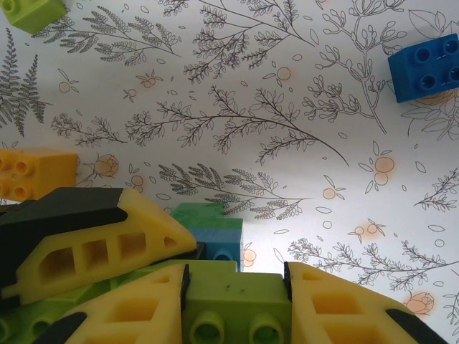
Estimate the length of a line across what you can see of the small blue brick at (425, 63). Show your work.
Physical size ≈ 3.1 cm
Opposite edges: (420, 44), (434, 93)
Size in the image = √((434 − 420)² + (93 − 44)²) = 51 px
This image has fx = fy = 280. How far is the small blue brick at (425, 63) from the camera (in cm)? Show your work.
Distance from the camera = focal length × physical size ÷ size in the image = 280 × 3.1 ÷ 51 = 17.0 cm
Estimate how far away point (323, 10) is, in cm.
18.5
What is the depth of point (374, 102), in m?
0.189
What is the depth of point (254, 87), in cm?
19.4
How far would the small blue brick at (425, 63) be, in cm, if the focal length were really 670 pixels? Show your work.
Distance from the camera = focal length × physical size ÷ size in the image = 670 × 3.1 ÷ 51 = 40.7 cm
